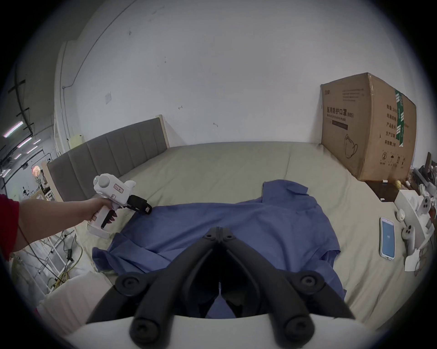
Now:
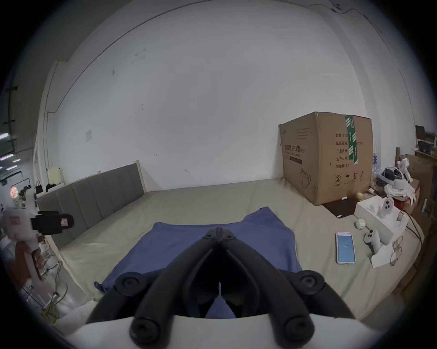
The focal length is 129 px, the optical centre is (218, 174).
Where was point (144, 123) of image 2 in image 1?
[167, 76]
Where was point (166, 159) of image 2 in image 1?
[192, 112]
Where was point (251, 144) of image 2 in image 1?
[289, 100]
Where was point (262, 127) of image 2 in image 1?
[303, 84]
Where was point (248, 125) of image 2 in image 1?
[286, 79]
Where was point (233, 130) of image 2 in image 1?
[270, 82]
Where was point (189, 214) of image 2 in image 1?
[216, 169]
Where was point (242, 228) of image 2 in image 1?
[282, 191]
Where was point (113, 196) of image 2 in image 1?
[133, 152]
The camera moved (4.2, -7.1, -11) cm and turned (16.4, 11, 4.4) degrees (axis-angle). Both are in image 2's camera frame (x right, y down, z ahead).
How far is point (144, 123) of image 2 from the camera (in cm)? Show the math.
In image 1: (167, 76)
Lens distortion: too large to triangulate
Estimated depth ≈ 120.4 cm
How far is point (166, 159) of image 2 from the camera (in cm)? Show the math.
In image 1: (192, 112)
Lens distortion: too large to triangulate
Estimated depth ≈ 127.0 cm
